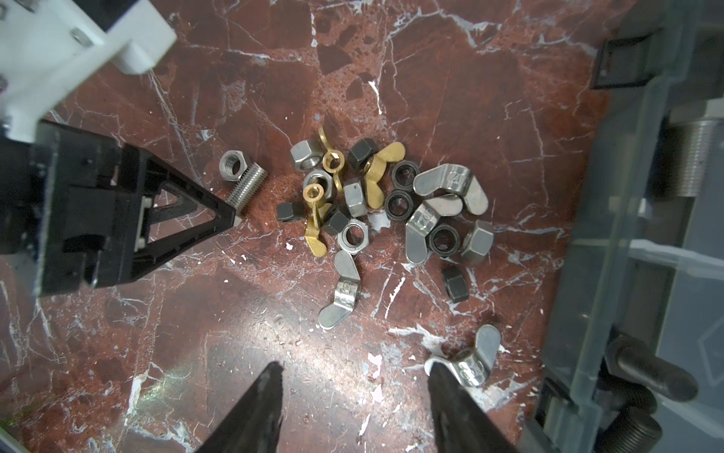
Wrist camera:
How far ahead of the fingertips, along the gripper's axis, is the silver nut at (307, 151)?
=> About 12.5 cm.
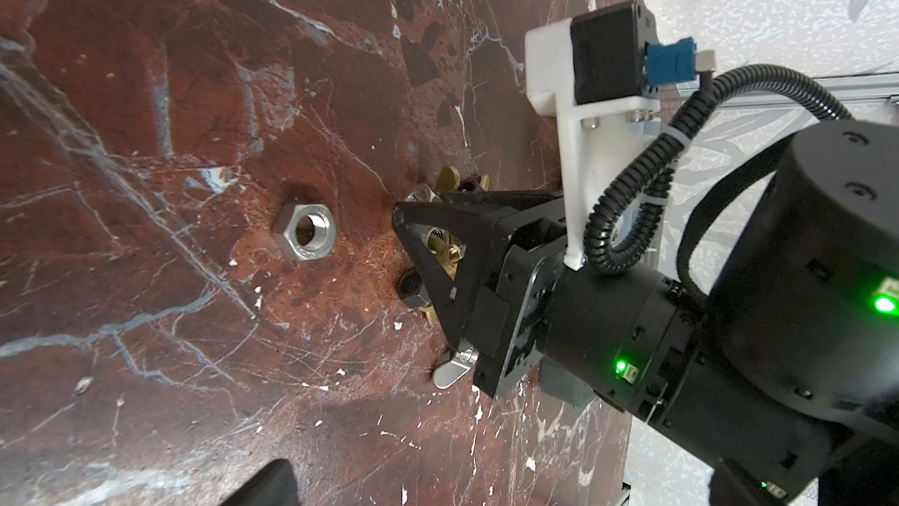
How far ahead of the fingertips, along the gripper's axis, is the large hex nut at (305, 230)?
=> About 11.6 cm.
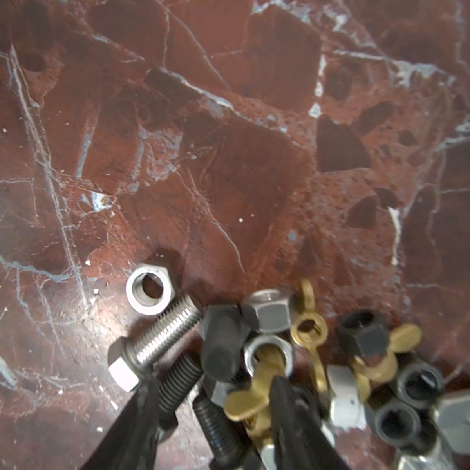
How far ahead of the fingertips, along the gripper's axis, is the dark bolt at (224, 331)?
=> About 2.4 cm.
